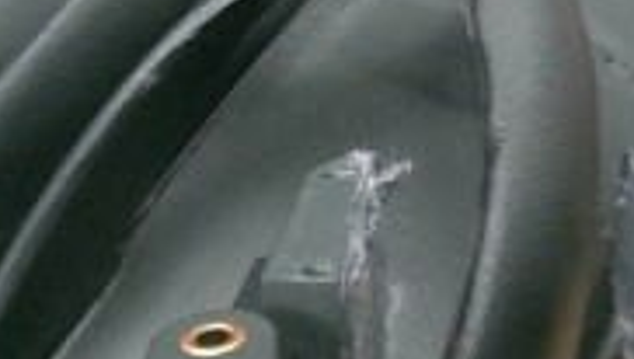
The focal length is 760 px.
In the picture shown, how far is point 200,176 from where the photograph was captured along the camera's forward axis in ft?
0.56

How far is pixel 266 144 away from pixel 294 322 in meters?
0.10

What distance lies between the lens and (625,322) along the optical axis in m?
0.10

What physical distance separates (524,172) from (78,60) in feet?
0.34

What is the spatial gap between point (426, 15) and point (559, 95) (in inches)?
2.70

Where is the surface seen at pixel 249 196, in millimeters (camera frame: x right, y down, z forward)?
(-14, 4, 166)

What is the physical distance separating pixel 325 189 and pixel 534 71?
50mm

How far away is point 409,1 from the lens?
0.18 metres

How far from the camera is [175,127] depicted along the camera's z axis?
6.86 inches

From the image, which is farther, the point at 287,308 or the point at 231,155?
the point at 231,155

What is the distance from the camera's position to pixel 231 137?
17.5 cm

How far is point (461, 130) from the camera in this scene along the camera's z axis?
0.17 meters

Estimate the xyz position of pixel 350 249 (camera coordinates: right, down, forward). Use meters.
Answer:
(0.004, 0.007, 0.079)

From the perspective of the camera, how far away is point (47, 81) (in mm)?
169

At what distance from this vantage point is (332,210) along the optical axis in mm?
86

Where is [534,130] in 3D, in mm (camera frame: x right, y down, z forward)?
(35, -8, 116)

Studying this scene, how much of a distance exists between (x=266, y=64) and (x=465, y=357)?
0.334 ft

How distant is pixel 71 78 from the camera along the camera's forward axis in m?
0.17

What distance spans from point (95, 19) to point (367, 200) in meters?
0.10
